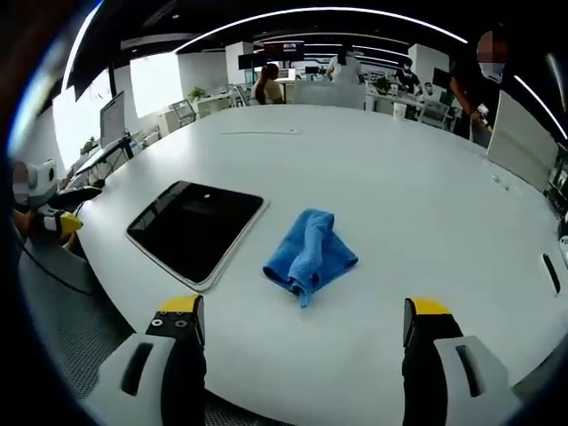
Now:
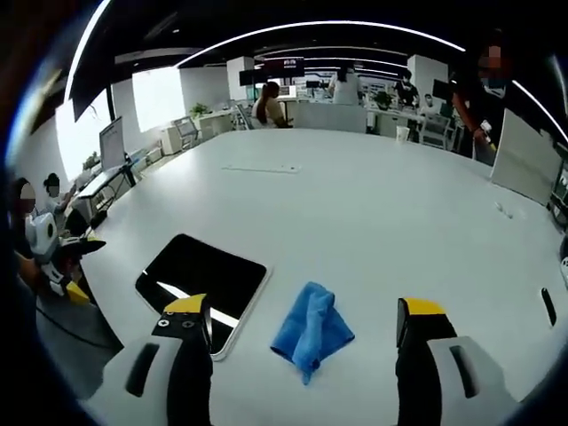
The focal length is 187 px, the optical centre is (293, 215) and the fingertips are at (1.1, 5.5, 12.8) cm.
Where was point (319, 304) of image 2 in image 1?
[319, 221]
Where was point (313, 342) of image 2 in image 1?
[313, 253]
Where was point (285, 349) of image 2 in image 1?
[280, 269]
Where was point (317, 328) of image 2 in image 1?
[316, 242]
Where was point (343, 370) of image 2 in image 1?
[345, 295]
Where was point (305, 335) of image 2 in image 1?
[303, 251]
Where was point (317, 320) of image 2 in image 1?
[317, 235]
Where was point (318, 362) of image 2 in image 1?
[318, 279]
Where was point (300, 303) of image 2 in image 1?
[298, 227]
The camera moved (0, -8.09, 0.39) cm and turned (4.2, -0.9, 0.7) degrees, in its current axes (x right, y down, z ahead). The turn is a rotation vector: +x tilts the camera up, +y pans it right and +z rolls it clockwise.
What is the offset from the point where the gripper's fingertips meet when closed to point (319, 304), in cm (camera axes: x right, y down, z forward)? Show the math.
In image 1: (319, 221)
Lens distortion: too large to triangulate
Depth ≈ 20.2 cm
Right of the camera ≈ 3.1 cm
Down from the camera ≈ 10.5 cm
From the fingertips = (right, down, depth) − fingertips = (3.1, 10.5, 20.2) − (1.1, 5.5, 12.8) = (2.0, 5.0, 7.4) cm
Between the fingers? no
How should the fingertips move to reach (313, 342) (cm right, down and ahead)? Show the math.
In image 1: (313, 253)
Lens distortion: too large to triangulate
Depth ≈ 15.7 cm
Right of the camera ≈ 2.0 cm
Down from the camera ≈ 12.8 cm
From the fingertips = (right, down, depth) − fingertips = (2.0, 12.8, 15.7) − (1.1, 5.5, 12.8) = (0.9, 7.3, 2.9) cm
Between the fingers? no
